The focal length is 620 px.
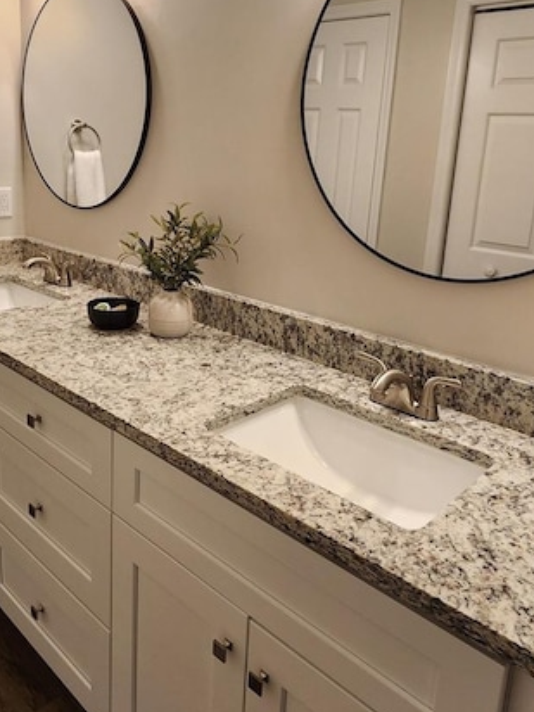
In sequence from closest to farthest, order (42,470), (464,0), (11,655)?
(464,0) → (42,470) → (11,655)

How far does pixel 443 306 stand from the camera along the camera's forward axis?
131cm

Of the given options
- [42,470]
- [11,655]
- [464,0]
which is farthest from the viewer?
[11,655]

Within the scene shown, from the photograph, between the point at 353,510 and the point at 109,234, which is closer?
the point at 353,510

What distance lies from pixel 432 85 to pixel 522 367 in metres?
0.58

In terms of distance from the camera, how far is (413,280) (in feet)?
4.39

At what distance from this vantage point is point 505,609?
77 cm

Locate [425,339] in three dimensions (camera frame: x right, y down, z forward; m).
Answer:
(0.33, -0.05, 1.35)

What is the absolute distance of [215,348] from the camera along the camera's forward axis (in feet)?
5.19

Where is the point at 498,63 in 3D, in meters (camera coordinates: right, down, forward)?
(0.43, -0.55, 1.11)

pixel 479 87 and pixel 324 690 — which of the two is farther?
pixel 479 87

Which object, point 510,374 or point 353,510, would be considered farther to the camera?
point 510,374

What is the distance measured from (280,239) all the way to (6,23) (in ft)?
4.84

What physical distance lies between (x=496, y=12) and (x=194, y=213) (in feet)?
3.04

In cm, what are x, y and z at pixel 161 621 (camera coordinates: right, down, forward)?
(-20, 48, 122)

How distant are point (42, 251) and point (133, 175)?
0.64m

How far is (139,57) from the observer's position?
1730mm

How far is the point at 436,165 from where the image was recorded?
1.23 meters

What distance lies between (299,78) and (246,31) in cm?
22

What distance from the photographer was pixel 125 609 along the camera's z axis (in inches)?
51.1

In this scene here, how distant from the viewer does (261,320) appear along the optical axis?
1.61 meters

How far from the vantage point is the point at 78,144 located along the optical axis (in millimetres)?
2012

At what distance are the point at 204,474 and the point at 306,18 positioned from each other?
41.3 inches
